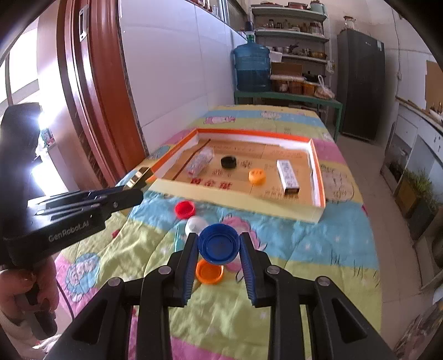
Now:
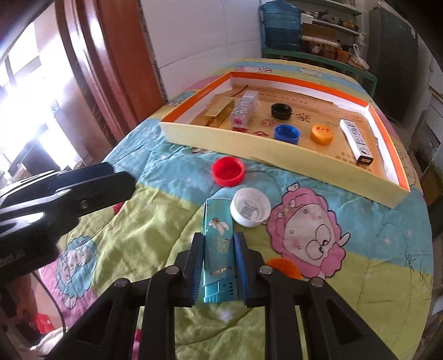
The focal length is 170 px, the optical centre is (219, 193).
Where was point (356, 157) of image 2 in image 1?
[284, 189]
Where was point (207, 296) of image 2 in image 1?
hidden
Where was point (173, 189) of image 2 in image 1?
[151, 222]
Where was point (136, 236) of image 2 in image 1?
[128, 250]
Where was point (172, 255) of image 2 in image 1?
[150, 261]
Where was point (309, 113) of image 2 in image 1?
[252, 160]
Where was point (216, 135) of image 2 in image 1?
[177, 186]
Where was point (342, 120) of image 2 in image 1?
[278, 161]
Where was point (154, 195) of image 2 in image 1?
[139, 225]
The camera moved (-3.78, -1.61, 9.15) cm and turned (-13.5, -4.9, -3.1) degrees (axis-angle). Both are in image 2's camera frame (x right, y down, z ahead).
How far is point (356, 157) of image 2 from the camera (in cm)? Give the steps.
In image 1: (284, 189)
Lens distortion: too large to triangulate
Depth ~ 15.4 cm
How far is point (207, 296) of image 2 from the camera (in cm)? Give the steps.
In image 1: hidden, so can't triangulate
Depth ~ 9.8 cm
